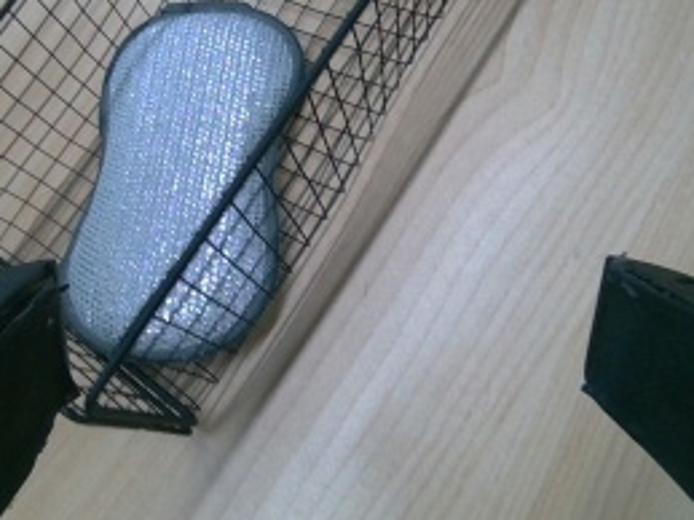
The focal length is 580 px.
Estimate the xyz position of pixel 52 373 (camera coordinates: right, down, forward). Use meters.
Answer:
(-0.043, 0.017, 0.080)

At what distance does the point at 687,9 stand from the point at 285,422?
0.745 ft

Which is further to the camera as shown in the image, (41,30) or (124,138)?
(41,30)

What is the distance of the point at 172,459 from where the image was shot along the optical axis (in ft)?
0.747

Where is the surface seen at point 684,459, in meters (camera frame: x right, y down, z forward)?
(0.044, 0.026, 0.084)

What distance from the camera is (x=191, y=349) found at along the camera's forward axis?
0.716 feet

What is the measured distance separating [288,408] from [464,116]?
0.139 meters

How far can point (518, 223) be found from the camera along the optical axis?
0.231 m

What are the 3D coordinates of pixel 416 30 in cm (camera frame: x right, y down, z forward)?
(3.0, -10.3, 26.7)

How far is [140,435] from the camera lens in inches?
9.19

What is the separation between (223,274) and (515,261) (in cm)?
11.0

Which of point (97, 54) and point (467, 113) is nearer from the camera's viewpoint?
point (467, 113)

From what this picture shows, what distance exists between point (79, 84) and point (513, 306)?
0.248 meters

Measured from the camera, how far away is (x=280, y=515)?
21.4 cm

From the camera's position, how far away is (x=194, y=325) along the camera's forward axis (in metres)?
0.218

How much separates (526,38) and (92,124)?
0.210 meters

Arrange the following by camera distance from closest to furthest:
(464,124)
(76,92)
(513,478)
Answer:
(513,478) → (464,124) → (76,92)

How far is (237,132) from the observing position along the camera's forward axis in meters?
0.247

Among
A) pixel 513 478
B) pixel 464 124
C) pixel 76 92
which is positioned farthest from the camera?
pixel 76 92

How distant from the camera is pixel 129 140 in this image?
252mm

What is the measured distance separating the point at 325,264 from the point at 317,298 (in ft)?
0.049

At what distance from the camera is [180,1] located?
0.995 ft

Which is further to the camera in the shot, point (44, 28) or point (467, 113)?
point (44, 28)
